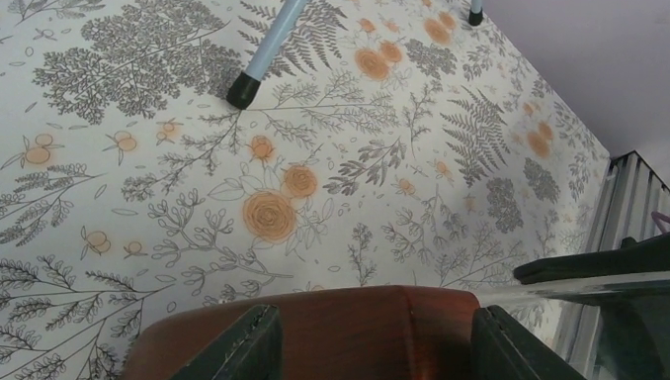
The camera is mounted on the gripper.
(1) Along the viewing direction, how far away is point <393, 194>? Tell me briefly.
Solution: Estimated at 37.9 cm.
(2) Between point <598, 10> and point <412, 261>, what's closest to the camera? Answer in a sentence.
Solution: I'd say point <412, 261>.
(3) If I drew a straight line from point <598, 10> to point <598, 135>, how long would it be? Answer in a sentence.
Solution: That's roughly 20.3 cm.
